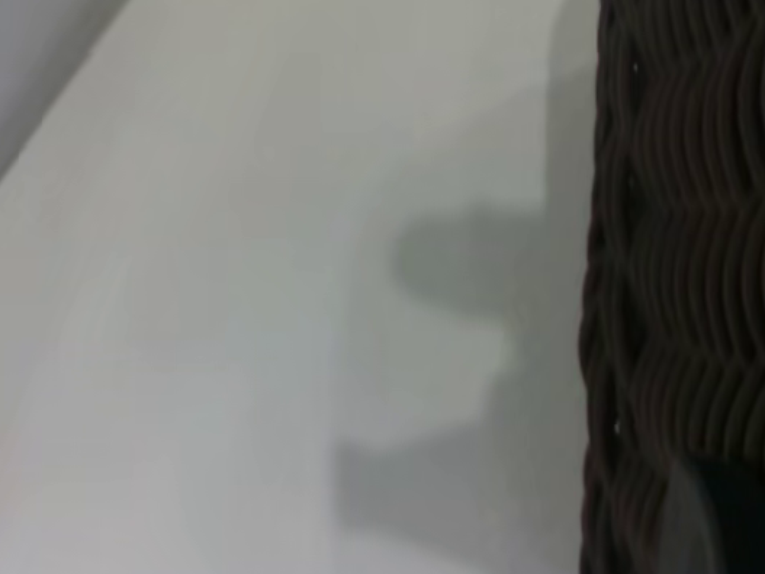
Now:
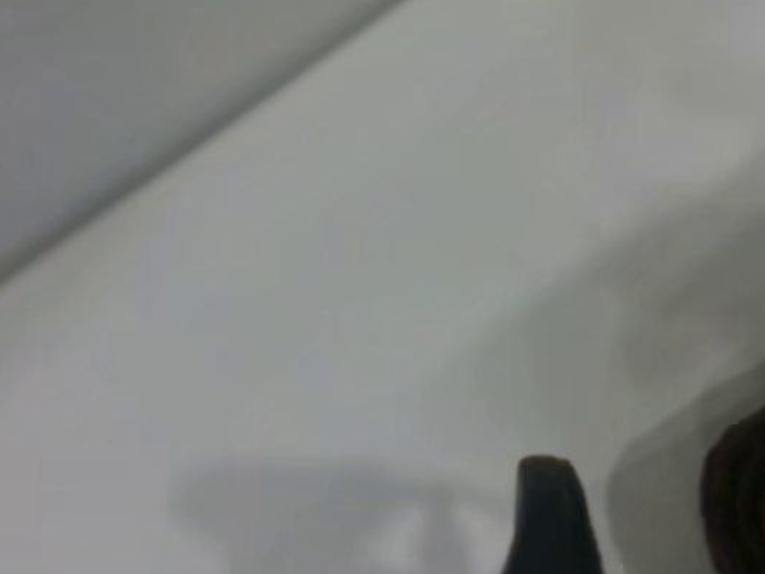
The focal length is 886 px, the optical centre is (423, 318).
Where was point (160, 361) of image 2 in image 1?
[242, 239]
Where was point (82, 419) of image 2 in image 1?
[164, 349]
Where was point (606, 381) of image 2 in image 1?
out of view
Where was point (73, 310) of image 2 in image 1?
[102, 196]
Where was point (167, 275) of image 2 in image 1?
[212, 106]
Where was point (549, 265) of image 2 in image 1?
out of view
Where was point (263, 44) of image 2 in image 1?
out of view
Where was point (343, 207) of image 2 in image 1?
out of view
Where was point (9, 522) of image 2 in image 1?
[117, 507]
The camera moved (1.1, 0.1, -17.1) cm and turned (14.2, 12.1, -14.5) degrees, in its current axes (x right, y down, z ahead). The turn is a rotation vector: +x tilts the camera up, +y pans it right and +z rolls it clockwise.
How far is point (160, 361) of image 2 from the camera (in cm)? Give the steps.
Match in image 1: (242, 239)
Lens distortion: small
Corrected for the turn = (242, 239) rotated by (-14.2, -12.1, 14.5) degrees = (35, 389)
Shift in x = 35 - 160 = -125 px
Pixels from centre = 35 - 423 = -388 px
Depth = (focal length * move right - pixels from centre * move ahead) / shift = (886 * 1.1 - (-388) * (-17.1)) / (-125) = (974.6 - 6634.8) / (-125) = -5660.2 / (-125) = 45.3 cm
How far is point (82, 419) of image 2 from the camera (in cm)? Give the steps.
Match in image 1: (164, 349)
Lens distortion: small
Corrected for the turn = (164, 349) rotated by (-14.2, -12.1, 14.5) degrees = (-97, 486)
Shift in x = -97 - 82 = -179 px
Pixels from centre = -97 - 423 = -520 px
Depth = (focal length * move right - pixels from centre * move ahead) / shift = (886 * 1.1 - (-520) * (-17.1)) / (-179) = (974.6 - 8892) / (-179) = -7917.4 / (-179) = 44.2 cm
